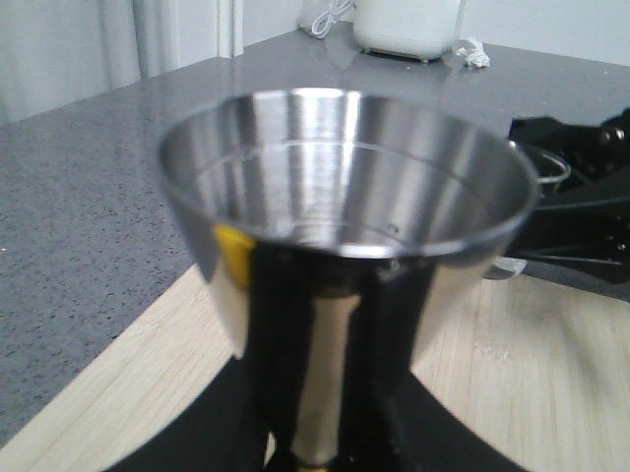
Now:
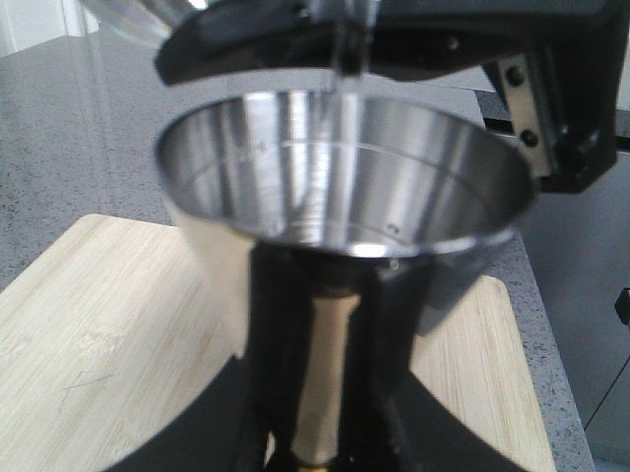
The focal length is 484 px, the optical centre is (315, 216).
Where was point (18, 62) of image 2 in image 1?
[180, 76]
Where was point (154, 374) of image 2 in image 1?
hidden
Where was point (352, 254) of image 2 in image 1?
moved
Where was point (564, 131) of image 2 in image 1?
out of view
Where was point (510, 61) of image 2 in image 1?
out of view
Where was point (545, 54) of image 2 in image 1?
out of view
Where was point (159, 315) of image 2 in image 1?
hidden
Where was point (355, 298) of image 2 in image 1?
moved
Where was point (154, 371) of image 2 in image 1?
hidden
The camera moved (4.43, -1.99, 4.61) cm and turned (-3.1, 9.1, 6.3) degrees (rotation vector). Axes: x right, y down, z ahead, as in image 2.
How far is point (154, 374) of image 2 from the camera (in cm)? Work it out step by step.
Match in image 1: hidden, so can't triangulate
Depth ≈ 22.4 cm
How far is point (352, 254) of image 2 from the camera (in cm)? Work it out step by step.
Match in image 1: it moved, so can't triangulate
Depth ≈ 5.7 cm
